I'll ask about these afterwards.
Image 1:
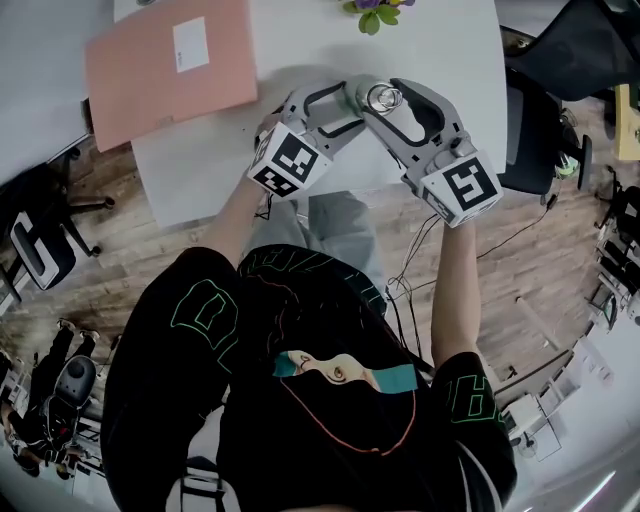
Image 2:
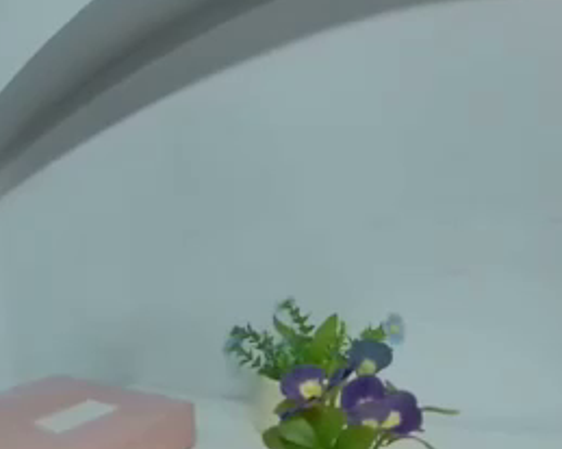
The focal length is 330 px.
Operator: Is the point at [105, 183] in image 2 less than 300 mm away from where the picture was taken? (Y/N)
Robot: N
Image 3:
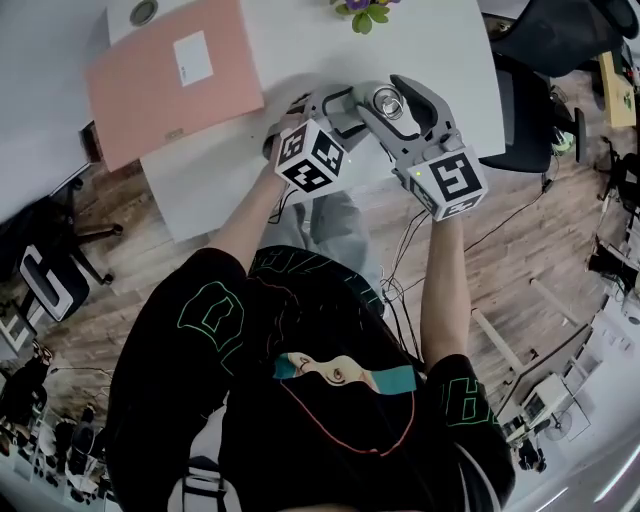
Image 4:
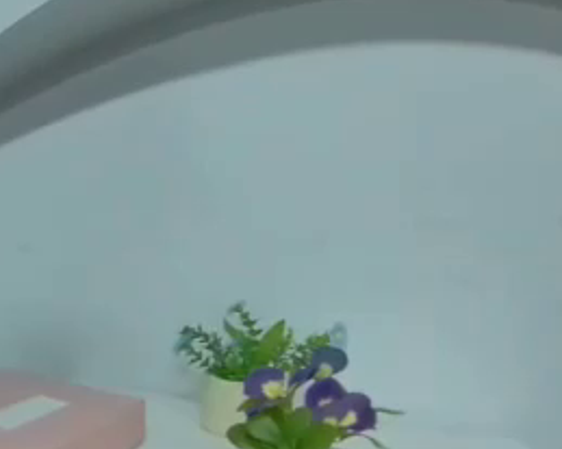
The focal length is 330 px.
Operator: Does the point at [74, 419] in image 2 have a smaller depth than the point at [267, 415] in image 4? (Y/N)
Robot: N
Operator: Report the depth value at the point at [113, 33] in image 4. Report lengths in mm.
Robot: 603 mm
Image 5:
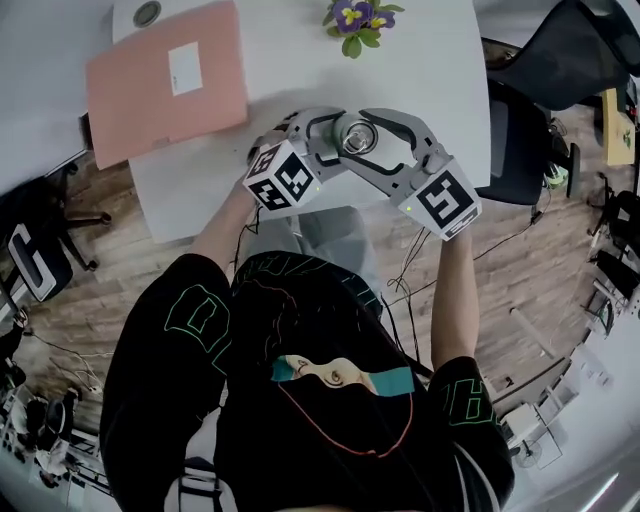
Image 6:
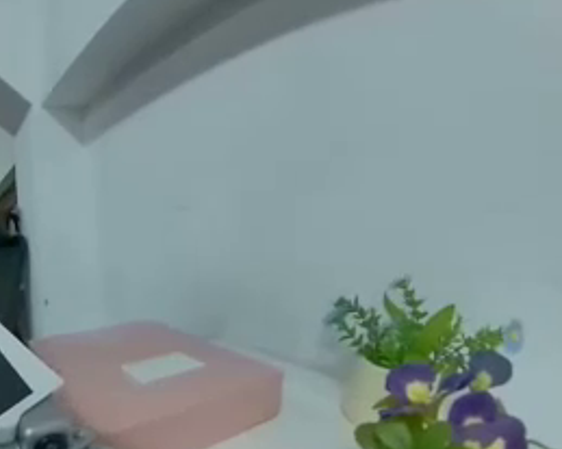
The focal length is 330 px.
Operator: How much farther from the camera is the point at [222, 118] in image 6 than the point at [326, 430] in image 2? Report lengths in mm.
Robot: 493 mm
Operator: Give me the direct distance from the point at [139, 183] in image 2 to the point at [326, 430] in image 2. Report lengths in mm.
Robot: 566 mm
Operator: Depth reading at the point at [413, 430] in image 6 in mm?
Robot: 179 mm
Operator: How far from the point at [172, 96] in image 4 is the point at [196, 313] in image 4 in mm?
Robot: 380 mm
